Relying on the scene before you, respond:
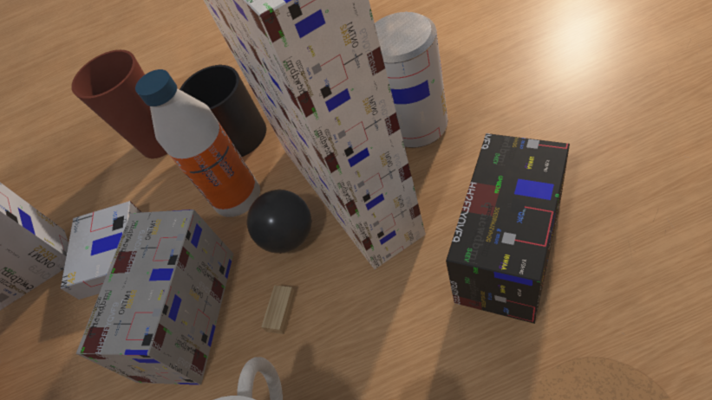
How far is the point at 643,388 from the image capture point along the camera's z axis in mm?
360

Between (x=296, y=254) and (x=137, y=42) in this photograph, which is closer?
(x=296, y=254)

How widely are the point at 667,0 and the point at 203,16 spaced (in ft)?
1.991

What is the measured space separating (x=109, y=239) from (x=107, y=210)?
40 mm

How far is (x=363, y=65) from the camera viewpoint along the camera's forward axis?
302 mm

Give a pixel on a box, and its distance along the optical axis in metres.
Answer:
(507, 226), 0.372 metres

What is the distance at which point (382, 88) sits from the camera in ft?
1.059

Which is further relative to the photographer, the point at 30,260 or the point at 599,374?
the point at 30,260

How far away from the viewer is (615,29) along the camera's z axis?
1.847ft

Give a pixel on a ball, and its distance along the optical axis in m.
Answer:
[278, 221], 0.454 m

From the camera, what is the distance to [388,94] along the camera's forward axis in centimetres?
32.9

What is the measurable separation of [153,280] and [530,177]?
0.306 meters

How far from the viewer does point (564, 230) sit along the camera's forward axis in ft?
1.458

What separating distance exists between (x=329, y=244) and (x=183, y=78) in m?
0.356

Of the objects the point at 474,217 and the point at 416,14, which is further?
the point at 416,14

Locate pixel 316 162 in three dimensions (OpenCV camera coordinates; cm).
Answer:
(-3.0, -2.8, 38.5)

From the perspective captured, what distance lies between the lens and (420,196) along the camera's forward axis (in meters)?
0.499

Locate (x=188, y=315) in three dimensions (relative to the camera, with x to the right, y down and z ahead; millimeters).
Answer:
(-139, 96, 429)

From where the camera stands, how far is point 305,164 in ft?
1.517
